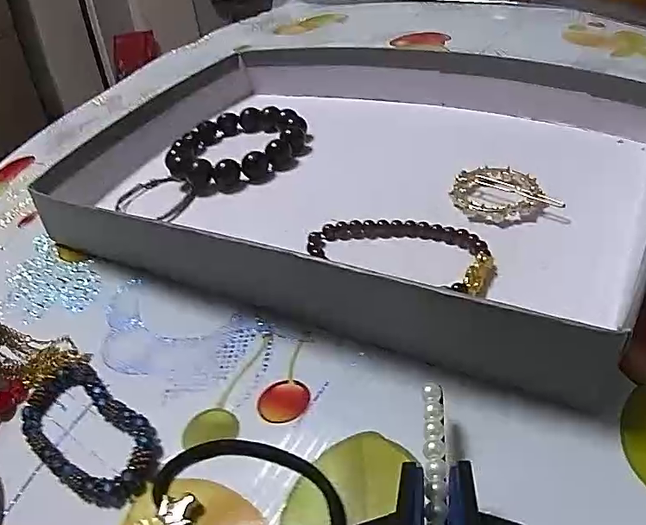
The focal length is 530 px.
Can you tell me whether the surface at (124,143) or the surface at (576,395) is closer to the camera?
The surface at (576,395)
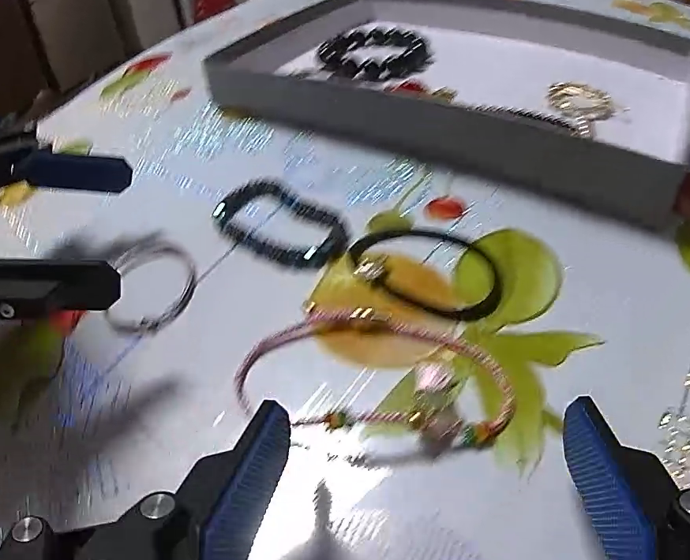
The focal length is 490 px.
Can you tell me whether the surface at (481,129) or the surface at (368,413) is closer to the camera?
The surface at (368,413)
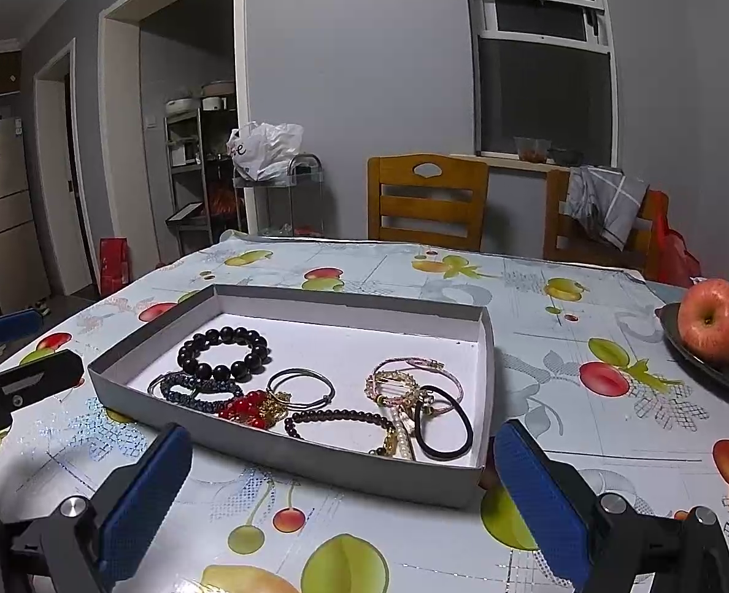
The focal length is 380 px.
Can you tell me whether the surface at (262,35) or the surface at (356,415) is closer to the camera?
The surface at (356,415)
